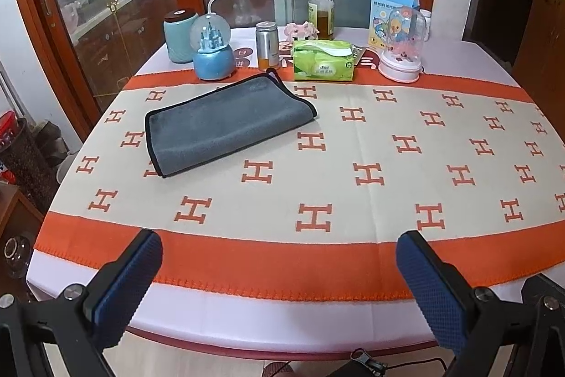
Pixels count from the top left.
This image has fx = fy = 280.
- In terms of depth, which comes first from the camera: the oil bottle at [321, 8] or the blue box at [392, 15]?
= blue box
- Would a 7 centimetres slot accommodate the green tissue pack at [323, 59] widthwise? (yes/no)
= no
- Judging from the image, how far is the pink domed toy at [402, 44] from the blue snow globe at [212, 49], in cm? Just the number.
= 43.7
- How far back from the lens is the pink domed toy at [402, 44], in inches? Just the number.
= 22.4
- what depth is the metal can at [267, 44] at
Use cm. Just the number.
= 61.0
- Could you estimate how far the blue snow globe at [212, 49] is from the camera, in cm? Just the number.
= 59.6
